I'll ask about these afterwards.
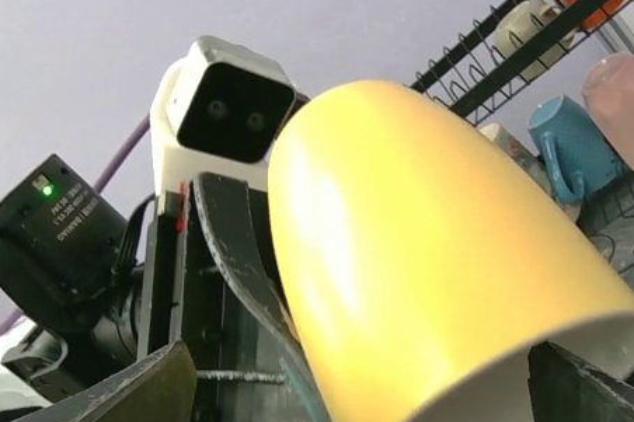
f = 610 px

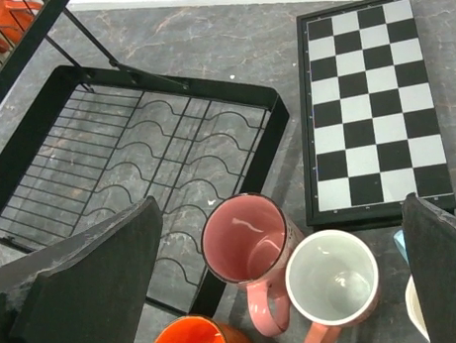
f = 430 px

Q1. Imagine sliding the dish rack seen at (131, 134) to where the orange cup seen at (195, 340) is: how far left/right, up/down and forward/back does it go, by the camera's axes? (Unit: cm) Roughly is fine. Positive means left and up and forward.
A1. (-14, -22, -20)

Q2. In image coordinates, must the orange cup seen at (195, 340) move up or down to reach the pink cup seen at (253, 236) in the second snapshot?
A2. up

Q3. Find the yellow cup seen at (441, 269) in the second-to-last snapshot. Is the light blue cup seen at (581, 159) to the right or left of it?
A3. right

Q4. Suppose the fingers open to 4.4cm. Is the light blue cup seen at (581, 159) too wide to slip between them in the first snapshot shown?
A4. Yes.

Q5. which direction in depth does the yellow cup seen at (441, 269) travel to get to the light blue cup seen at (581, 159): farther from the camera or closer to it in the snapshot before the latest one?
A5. farther

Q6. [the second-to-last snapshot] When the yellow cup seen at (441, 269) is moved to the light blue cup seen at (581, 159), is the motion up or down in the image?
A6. up

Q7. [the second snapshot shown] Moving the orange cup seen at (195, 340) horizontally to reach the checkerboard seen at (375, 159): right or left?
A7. right

